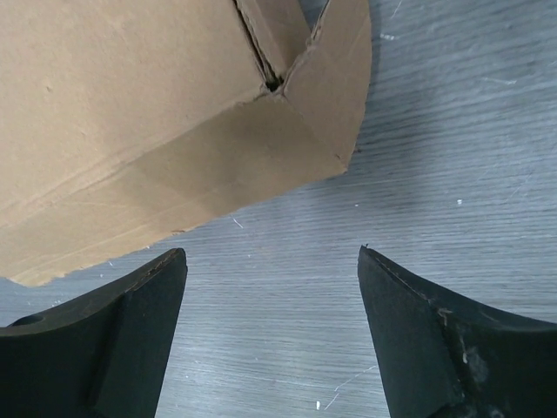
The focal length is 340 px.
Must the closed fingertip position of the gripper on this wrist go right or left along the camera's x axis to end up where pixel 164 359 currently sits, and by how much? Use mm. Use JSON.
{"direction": "left", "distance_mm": 37}

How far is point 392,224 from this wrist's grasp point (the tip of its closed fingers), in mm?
68

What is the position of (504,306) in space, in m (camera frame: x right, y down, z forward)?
(0.115, 0.047, 0.169)

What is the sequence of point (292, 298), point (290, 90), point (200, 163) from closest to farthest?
point (290, 90) → point (200, 163) → point (292, 298)

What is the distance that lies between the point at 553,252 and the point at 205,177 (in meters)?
0.158

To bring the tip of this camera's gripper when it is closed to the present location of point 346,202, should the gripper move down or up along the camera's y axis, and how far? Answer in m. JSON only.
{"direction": "up", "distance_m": 0.023}

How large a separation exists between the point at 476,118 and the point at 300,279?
0.404ft

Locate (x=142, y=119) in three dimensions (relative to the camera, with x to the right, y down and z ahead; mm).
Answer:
(-48, -34, 123)

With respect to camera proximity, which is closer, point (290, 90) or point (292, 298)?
point (290, 90)

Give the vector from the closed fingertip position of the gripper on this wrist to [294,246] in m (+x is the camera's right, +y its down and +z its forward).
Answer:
(0.014, 0.001, 0.049)

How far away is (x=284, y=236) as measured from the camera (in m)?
0.198

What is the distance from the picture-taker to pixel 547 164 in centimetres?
14.1

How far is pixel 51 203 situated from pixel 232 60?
0.113 meters

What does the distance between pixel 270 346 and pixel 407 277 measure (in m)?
0.154

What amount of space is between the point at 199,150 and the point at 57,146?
6.4 cm

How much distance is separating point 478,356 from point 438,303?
2.3cm

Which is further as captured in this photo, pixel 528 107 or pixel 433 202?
pixel 433 202

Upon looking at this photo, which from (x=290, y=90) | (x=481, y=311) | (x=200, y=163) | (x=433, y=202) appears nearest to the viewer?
(x=481, y=311)

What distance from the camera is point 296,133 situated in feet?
0.395

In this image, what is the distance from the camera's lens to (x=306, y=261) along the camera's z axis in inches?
7.85

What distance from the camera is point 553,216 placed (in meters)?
0.147

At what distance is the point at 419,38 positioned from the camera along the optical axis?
14.0cm

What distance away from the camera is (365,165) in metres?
0.167

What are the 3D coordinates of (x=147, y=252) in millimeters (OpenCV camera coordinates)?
(-90, 28, 243)

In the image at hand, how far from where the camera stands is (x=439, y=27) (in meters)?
0.137

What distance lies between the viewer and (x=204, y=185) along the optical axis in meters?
0.148
